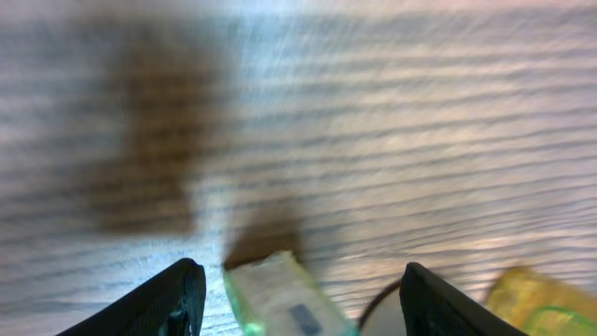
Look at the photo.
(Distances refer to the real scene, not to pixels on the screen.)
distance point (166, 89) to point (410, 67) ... 9 cm
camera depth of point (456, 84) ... 13 cm
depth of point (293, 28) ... 10 cm
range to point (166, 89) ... 9 cm
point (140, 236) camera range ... 10 cm
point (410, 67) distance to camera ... 12 cm
